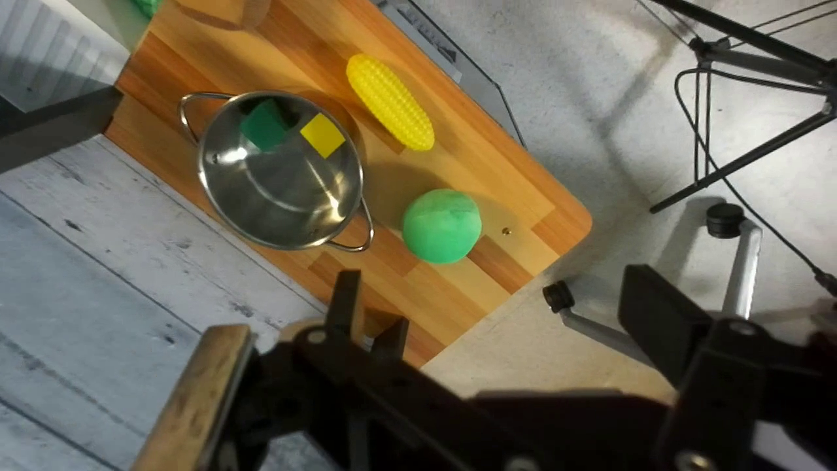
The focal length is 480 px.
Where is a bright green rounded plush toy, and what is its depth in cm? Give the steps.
Position in the image: (443, 226)
Edges: (402, 226), (482, 226)
Apparent span = 482 - 402 = 80 px
Actual span ≈ 6.4 cm
Depth = focal length · actual span / apparent span = 480 · 6.4 / 80 = 38.4 cm
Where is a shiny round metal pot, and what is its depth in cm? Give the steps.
Position in the image: (274, 195)
Edges: (274, 92), (278, 249)
Apparent span = √((278 - 274)² + (249 - 92)²) = 157 px
Actual span ≈ 13.0 cm
Depth = focal length · actual span / apparent span = 480 · 13.0 / 157 = 39.7 cm
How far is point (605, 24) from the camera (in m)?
0.932
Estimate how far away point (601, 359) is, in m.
1.345
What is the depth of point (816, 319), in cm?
119.0
